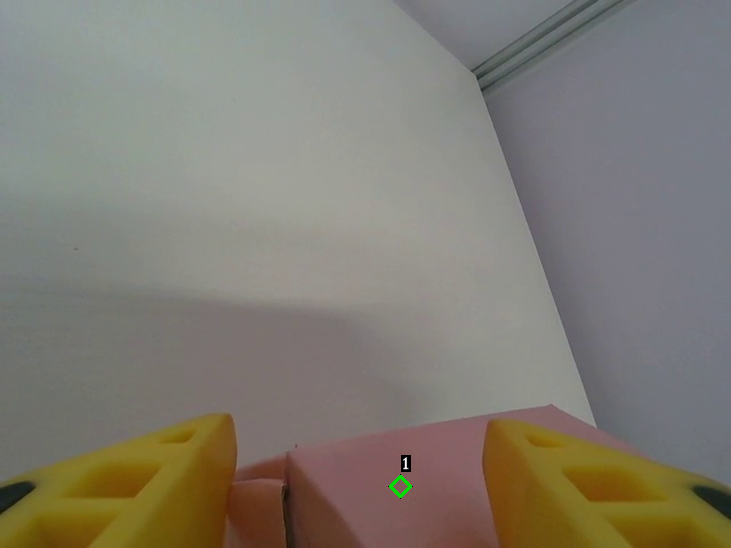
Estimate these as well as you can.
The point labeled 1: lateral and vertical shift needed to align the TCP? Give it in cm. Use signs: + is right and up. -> 0.7, -1.3
